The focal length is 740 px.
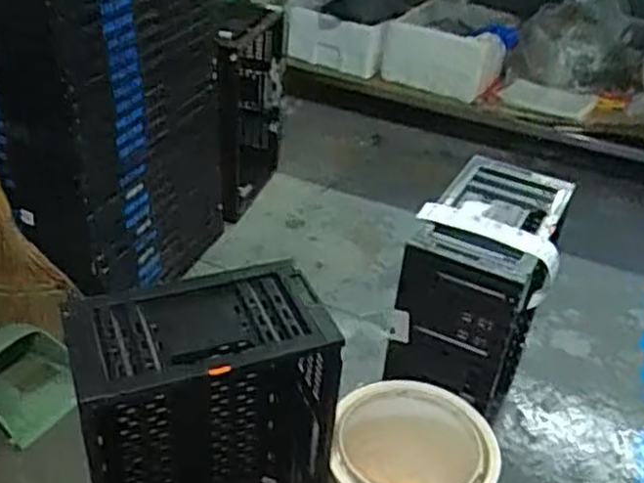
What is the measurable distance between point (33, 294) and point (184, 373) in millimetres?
884

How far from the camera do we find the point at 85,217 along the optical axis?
169.9cm

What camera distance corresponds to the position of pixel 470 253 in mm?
1331

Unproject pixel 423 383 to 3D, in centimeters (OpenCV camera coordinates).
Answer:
(20.2, 28.4, 148.8)

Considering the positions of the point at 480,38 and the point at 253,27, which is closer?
the point at 253,27

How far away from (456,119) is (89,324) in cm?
196.7

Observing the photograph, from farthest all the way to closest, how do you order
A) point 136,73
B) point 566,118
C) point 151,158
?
1. point 566,118
2. point 151,158
3. point 136,73

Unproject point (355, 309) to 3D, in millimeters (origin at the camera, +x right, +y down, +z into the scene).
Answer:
(90, 187, 2040)

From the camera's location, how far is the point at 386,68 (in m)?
2.79

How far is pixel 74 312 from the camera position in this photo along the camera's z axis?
3.728 feet

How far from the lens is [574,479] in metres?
1.71

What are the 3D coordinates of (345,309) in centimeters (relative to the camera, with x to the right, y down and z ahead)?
(6.4, 18.8, 205.6)

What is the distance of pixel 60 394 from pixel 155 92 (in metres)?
0.73

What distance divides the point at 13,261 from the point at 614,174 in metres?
2.01

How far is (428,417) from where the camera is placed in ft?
4.73

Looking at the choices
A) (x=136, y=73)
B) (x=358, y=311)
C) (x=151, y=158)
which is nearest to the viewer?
(x=136, y=73)

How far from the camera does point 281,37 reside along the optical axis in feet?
7.68

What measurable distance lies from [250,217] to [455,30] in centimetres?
113.8

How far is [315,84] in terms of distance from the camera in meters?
2.61

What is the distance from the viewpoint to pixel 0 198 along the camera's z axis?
1693 millimetres

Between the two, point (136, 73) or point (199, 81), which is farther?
point (199, 81)

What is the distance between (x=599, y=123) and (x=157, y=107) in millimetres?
1670

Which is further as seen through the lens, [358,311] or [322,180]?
[322,180]
